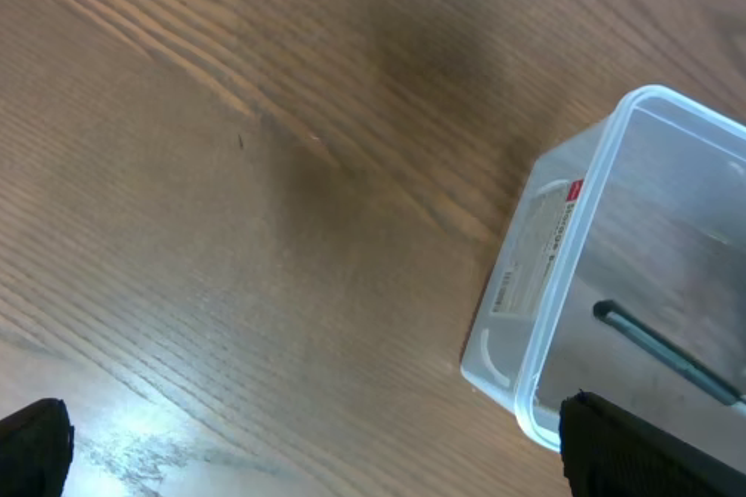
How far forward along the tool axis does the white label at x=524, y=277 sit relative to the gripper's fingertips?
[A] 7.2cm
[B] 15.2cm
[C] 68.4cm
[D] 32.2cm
[B] 15.2cm
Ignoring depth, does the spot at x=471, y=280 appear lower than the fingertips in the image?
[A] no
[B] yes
[A] no
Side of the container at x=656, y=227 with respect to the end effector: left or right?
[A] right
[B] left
[A] right
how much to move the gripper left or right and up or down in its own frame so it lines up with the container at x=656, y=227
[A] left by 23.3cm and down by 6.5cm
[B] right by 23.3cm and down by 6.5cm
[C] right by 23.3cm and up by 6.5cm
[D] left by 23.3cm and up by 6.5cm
[B] right by 23.3cm and down by 6.5cm
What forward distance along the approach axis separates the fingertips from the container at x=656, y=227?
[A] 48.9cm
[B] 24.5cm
[B] 24.5cm
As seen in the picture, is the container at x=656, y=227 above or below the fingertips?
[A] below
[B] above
[B] above
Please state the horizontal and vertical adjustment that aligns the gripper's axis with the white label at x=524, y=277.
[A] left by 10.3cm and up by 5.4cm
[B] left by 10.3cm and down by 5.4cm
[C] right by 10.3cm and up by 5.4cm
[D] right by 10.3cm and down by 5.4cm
[D] right by 10.3cm and down by 5.4cm
